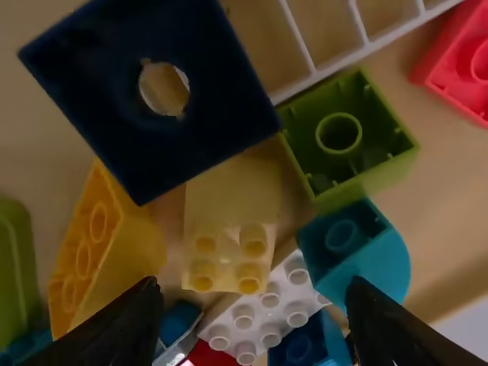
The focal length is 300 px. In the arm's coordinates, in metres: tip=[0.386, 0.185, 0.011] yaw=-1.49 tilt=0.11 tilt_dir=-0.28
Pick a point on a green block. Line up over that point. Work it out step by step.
Green block: at (349, 148)
Where the gripper would land: (250, 271)
Error right in the picture ≈ 0.029 m
Error up in the picture ≈ 0.045 m
Picture right, in the arm's axes = (cos(yaw), sin(yaw)) = (cos(-1.49), sin(-1.49)) = (0.081, -0.997)
Picture up, in the arm's axes = (-sin(yaw), cos(yaw)) = (0.997, 0.081)
Move = error right * picture right + error up * picture up = 0.029 * (0.081, -0.997) + 0.045 * (0.997, 0.081) = (0.047, -0.025) m
Target = tip + move = (0.386, 0.185) + (0.047, -0.025) = (0.433, 0.160) m
Distance to move = sqrt(0.047^2 + (-0.025)^2) = 0.053 m
Already lined up (within 0.02 m)? 0.053 >= 0.02, so no
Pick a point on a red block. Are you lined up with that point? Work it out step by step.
Red block: at (453, 69)
Where the gripper would land: (250, 271)
Error right in the picture ≈ 0.064 m
Error up in the picture ≈ 0.066 m
Picture right, in the arm's axes = (cos(yaw), sin(yaw)) = (cos(-1.49), sin(-1.49)) = (0.081, -0.997)
Picture up, in the arm's axes = (-sin(yaw), cos(yaw)) = (0.997, 0.081)
Move = error right * picture right + error up * picture up = 0.064 * (0.081, -0.997) + 0.066 * (0.997, 0.081) = (0.071, -0.058) m
Target = tip + move = (0.386, 0.185) + (0.071, -0.058) = (0.457, 0.127) m
Distance to move = sqrt(0.071^2 + (-0.058)^2) = 0.092 m
Lined up (within 0.02 m)? 0.092 >= 0.02, so no
